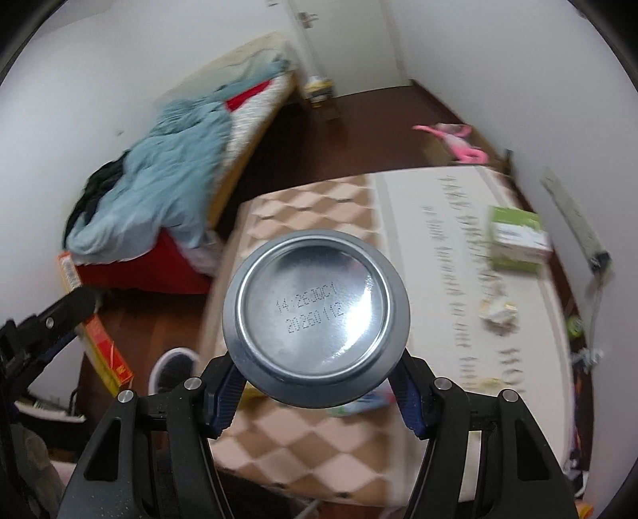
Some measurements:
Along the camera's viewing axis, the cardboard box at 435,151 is 98.4 cm out.
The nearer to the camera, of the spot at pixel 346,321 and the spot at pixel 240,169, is the spot at pixel 346,321.
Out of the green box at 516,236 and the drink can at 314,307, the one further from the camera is the green box.
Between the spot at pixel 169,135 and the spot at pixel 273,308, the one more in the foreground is the spot at pixel 273,308.
